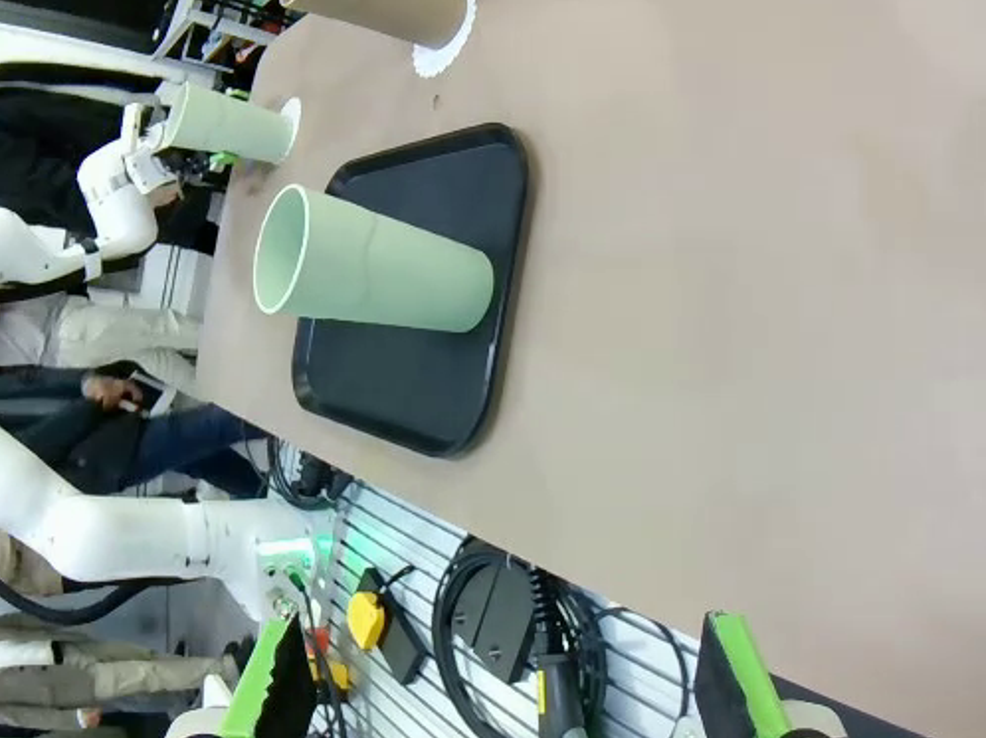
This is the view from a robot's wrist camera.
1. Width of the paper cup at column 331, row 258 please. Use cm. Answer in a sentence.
Width-wise, the paper cup at column 331, row 258 comes in at 7.4 cm.
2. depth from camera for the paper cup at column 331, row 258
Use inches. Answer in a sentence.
The distance from the camera to the paper cup at column 331, row 258 is 16.9 in.
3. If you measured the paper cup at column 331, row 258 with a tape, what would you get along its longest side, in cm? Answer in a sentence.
The length of the paper cup at column 331, row 258 is about 17.2 cm.
